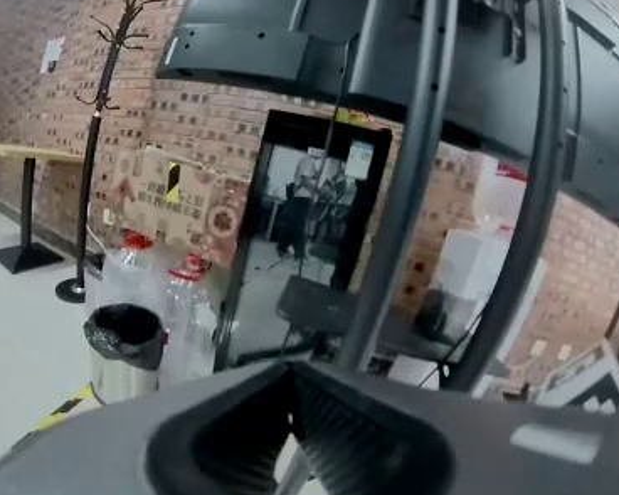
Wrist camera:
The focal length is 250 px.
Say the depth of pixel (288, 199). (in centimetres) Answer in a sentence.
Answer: Measured from the camera, pixel (288, 199) is 71.8 centimetres away.
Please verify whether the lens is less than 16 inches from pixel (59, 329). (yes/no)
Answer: no
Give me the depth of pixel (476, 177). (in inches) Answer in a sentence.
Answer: The range from the camera to pixel (476, 177) is 39.0 inches.
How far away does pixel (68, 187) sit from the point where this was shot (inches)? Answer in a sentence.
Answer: The camera sees pixel (68, 187) at a depth of 49.2 inches.
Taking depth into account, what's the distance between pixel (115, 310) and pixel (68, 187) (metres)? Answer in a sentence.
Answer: Measured point to point, pixel (115, 310) and pixel (68, 187) are 1.309 metres apart.
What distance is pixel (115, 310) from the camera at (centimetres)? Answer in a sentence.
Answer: The distance between the lens and pixel (115, 310) is 66.9 centimetres.
